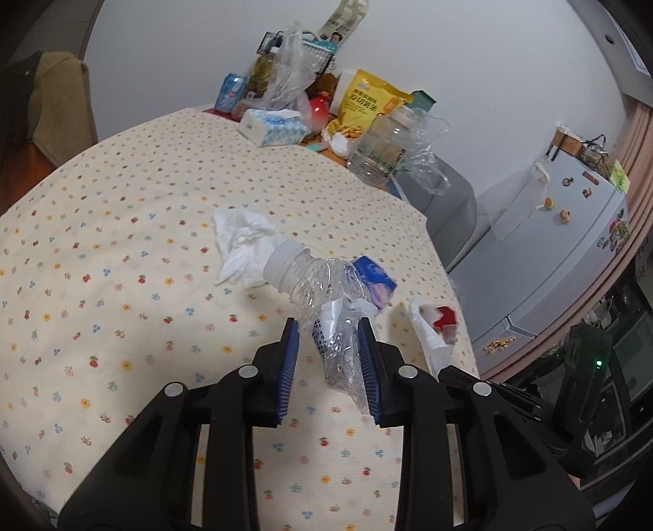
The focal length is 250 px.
Operator: What's the as-the-crow-flies distance from the tissue box at column 273, row 126 to the point at column 258, row 378 in millimetres?
Robot: A string stretched from the tissue box at column 273, row 126 to the point at column 258, row 378 would measure 498 millimeters.
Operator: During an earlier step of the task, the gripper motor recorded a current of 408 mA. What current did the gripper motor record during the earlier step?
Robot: The gripper motor recorded a current of 408 mA.
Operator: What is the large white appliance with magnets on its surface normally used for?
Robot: It is normally used for keeping food and drinks cold.
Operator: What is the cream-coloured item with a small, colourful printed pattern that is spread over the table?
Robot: It is a tablecloth.
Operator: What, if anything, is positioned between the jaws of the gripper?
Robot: A crumpled, clear plastic bottle is positioned between the jaws of the gripper.
